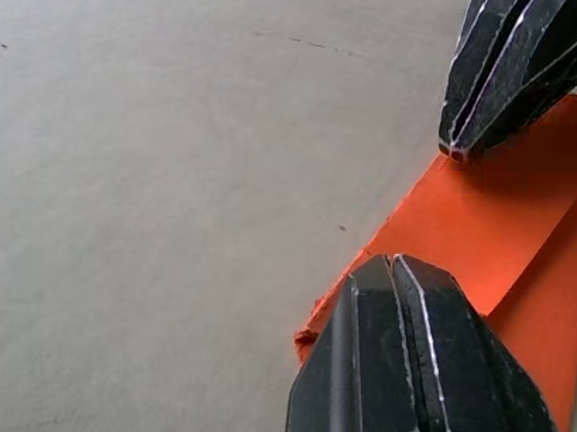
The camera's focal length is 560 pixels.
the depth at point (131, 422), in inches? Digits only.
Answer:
3.4
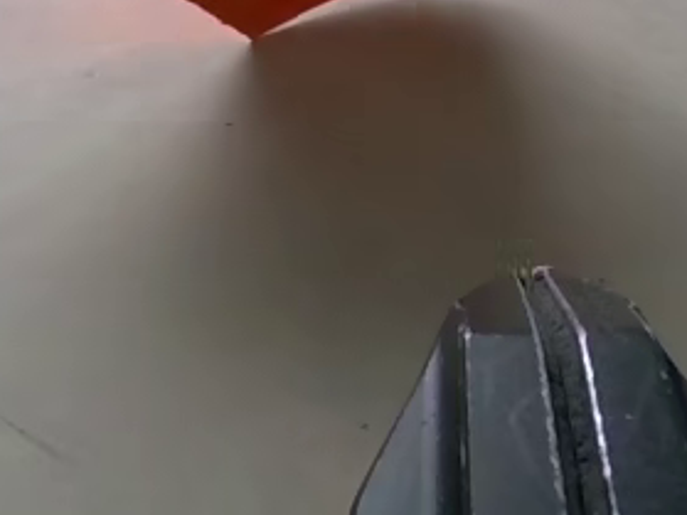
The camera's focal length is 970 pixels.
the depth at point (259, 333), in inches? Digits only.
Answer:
6.5
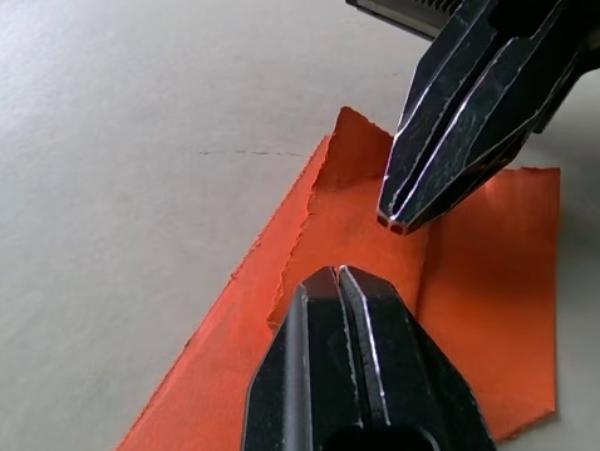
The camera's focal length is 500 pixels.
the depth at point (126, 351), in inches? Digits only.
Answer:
4.0
